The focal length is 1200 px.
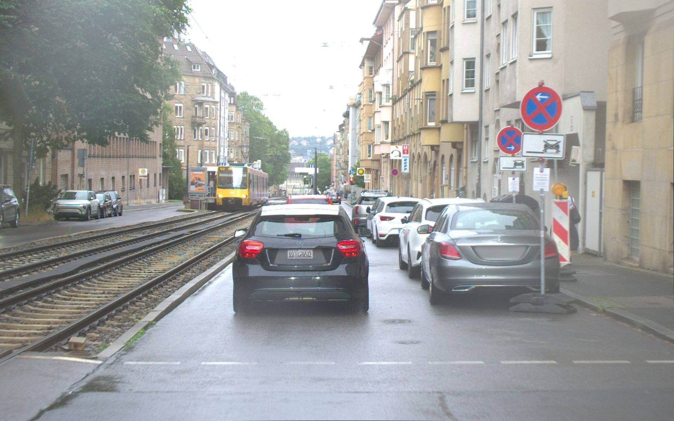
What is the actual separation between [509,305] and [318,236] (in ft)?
10.4

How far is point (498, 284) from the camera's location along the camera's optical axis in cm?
1592

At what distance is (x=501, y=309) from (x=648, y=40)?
411 inches

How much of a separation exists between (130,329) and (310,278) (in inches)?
89.2

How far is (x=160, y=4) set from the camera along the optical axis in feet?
176

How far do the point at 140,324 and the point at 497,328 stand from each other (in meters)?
4.41

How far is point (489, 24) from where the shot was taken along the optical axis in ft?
154

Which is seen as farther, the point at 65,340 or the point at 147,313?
the point at 147,313

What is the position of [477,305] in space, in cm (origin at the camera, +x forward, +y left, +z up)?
(1630, -193, -133)

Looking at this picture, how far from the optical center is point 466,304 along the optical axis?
52.4 ft

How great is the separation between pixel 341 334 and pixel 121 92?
130ft

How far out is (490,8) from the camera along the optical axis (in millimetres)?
46824

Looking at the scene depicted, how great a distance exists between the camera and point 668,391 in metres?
9.57

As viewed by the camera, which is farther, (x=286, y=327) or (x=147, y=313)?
(x=147, y=313)

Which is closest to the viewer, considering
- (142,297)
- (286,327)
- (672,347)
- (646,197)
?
(672,347)

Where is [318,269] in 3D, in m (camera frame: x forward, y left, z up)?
(14.88, 0.20, -0.78)

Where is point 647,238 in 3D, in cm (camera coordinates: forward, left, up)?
(2436, -633, -64)

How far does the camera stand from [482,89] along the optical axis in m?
47.3

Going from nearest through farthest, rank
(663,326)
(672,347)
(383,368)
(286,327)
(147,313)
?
(383,368), (672,347), (663,326), (286,327), (147,313)

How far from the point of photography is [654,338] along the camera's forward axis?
12844 mm

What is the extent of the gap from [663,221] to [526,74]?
11143mm

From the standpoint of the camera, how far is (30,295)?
17447mm

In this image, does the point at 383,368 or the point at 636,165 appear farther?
the point at 636,165
